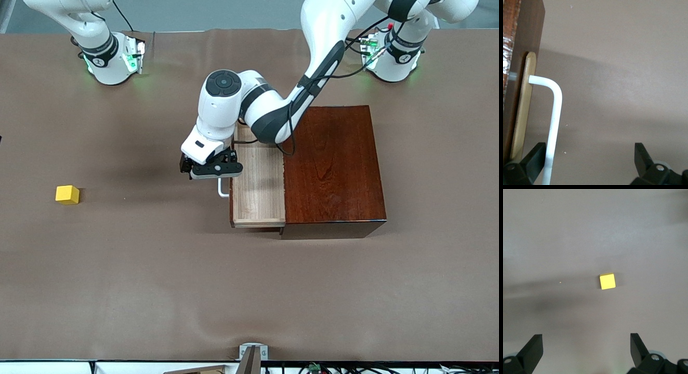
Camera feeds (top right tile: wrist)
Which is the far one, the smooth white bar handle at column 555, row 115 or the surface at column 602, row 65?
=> surface at column 602, row 65
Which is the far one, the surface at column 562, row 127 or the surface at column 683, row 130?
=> surface at column 683, row 130
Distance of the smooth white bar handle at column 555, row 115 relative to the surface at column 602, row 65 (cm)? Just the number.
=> 21.8
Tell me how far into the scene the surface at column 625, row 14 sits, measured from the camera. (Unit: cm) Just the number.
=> 32.8
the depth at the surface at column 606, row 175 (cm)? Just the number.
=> 31.9
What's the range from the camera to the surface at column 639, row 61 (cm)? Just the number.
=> 33.6
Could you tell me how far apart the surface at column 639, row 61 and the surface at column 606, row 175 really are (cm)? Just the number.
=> 26.2
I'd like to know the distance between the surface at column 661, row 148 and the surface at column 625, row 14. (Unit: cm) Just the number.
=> 32.1
